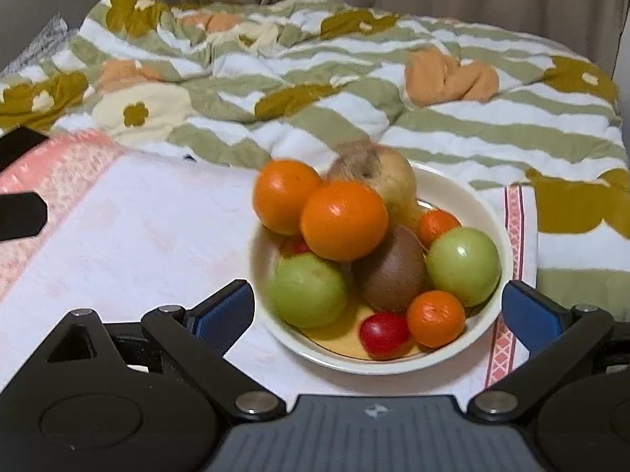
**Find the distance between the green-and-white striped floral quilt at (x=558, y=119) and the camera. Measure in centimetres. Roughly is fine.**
Roughly 77 centimetres from the viewpoint.

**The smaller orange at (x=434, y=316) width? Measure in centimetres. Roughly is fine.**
Just about 4 centimetres.

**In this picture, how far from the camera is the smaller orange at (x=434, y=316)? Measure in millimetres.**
Maybe 246 millimetres.

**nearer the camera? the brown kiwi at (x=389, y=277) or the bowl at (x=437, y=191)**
That would be the brown kiwi.

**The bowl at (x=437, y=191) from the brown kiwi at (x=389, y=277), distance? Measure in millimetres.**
Around 113 millimetres.

